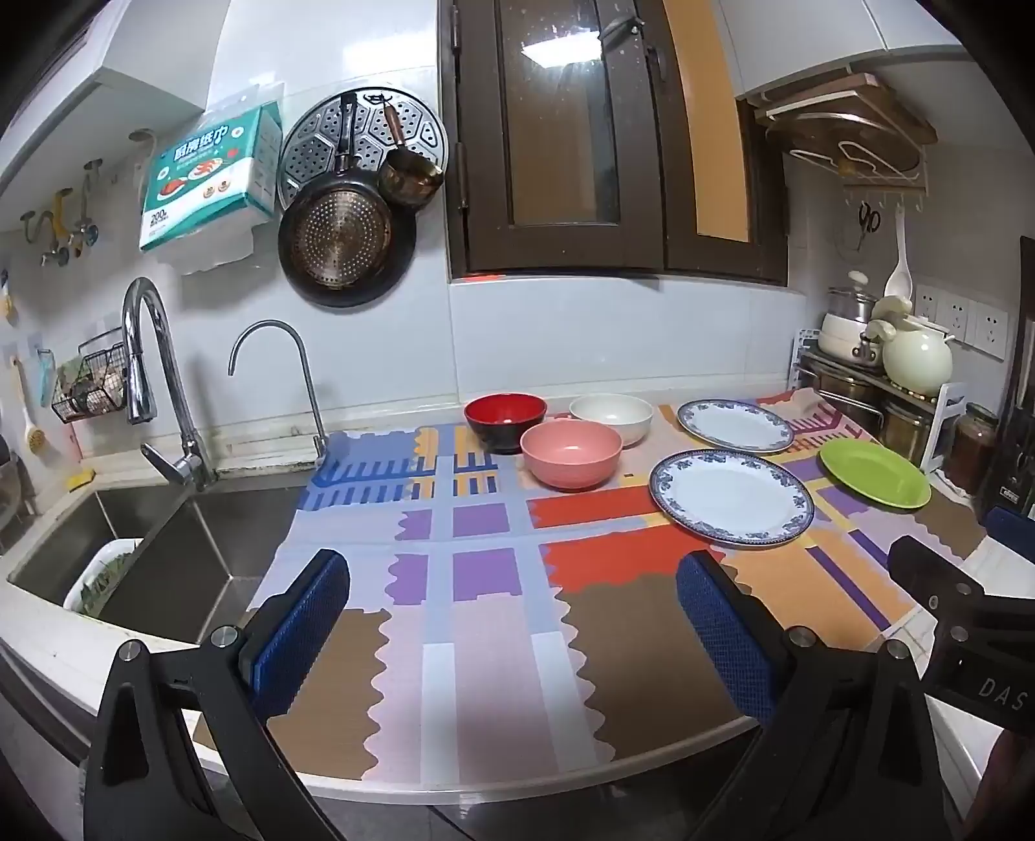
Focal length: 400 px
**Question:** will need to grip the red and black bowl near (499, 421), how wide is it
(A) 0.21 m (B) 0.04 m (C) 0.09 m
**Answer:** (C) 0.09 m

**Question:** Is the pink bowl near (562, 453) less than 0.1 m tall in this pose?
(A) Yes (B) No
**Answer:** (A) Yes

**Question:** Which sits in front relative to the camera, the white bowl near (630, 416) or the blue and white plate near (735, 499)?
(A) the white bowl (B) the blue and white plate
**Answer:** (B) the blue and white plate

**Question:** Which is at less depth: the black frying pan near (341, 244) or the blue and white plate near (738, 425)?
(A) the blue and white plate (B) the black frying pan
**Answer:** (B) the black frying pan

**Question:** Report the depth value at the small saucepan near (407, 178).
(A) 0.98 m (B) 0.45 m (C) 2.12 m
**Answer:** (B) 0.45 m

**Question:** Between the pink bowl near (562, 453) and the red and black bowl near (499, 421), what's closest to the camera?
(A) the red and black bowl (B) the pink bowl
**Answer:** (B) the pink bowl

